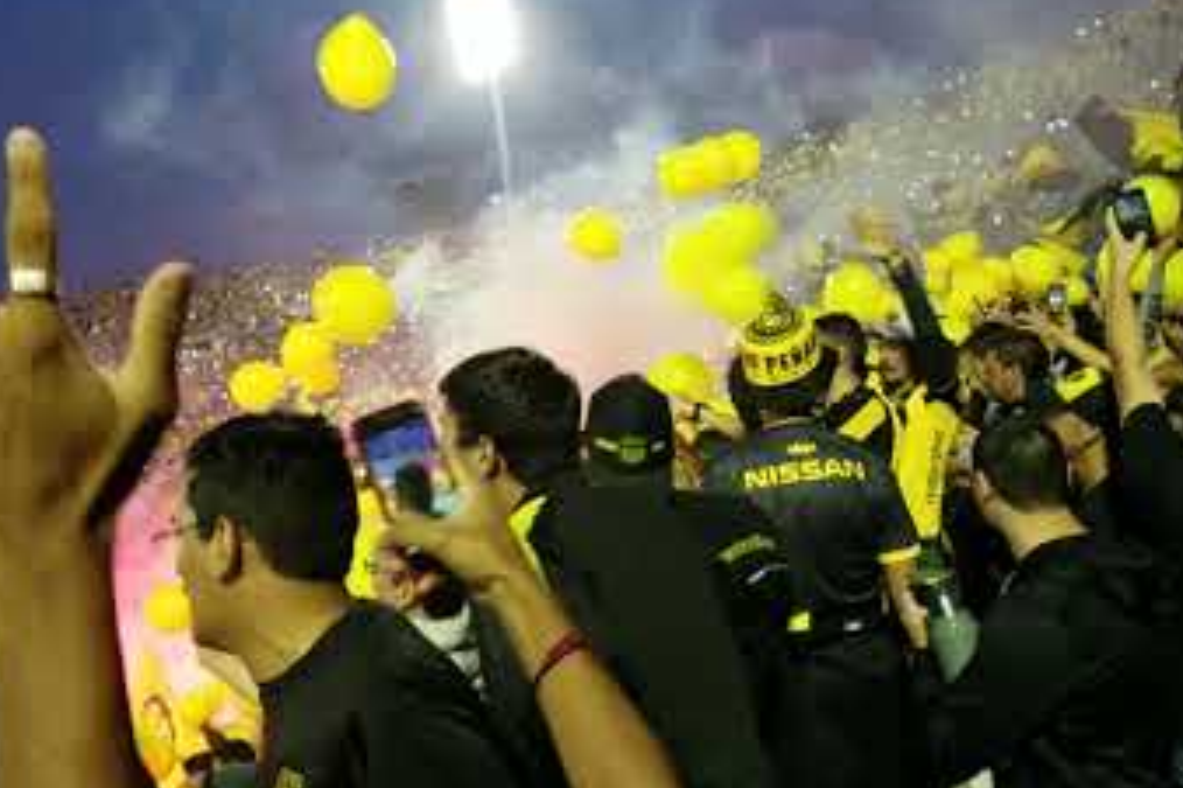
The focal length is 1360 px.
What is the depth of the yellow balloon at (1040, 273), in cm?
666.8
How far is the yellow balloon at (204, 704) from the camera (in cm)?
473.8
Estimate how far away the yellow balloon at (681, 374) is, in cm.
545.1
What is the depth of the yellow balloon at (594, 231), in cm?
603.9
